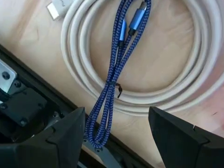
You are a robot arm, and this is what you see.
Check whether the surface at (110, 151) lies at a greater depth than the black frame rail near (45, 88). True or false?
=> true
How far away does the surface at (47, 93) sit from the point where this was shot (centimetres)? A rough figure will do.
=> 16 centimetres.
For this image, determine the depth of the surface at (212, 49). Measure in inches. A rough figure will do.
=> It's roughly 5 inches from the lens.
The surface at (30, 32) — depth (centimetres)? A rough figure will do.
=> That's 17 centimetres.
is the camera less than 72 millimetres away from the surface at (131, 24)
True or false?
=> false
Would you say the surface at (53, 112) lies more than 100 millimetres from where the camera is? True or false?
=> true
